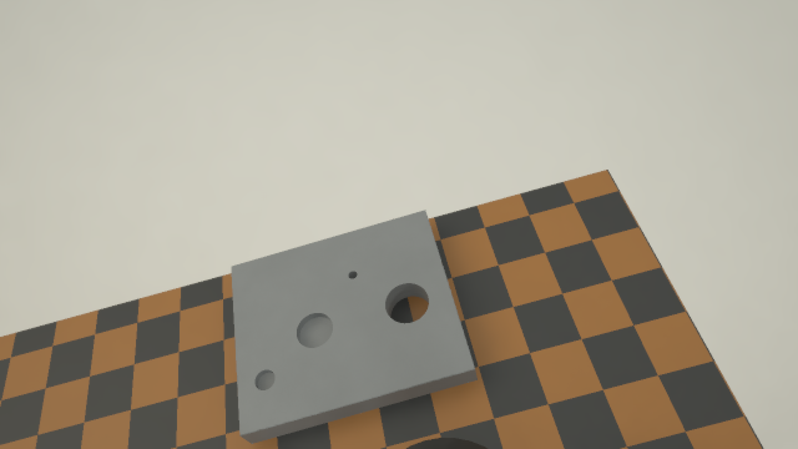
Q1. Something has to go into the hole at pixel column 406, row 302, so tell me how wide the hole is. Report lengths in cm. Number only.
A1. 3

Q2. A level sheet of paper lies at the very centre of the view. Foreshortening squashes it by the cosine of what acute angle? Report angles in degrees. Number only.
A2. 36

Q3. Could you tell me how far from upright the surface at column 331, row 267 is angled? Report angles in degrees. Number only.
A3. 90

